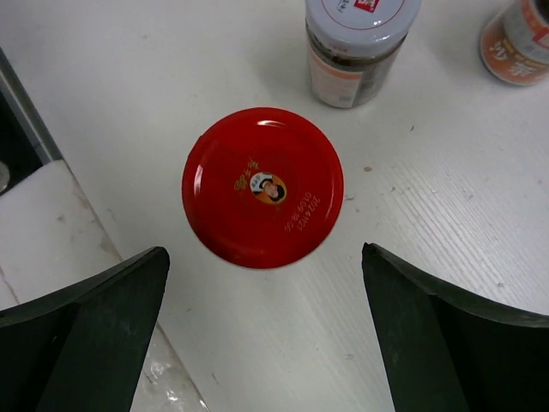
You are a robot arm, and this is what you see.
Input: Point to a red lid.
Output: column 262, row 187
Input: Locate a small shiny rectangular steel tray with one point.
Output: not in this picture
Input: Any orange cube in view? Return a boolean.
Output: false
Input: Camera-to-spot at column 483, row 366 range? Roughly is fine. Write numbers in words.
Output: sixty-two millimetres
